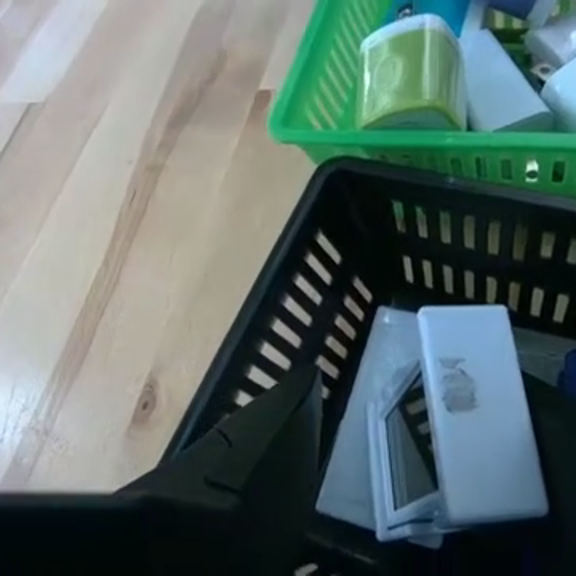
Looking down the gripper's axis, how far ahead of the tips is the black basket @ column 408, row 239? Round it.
About 5 cm along the axis.
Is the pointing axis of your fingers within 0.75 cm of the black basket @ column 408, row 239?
No.
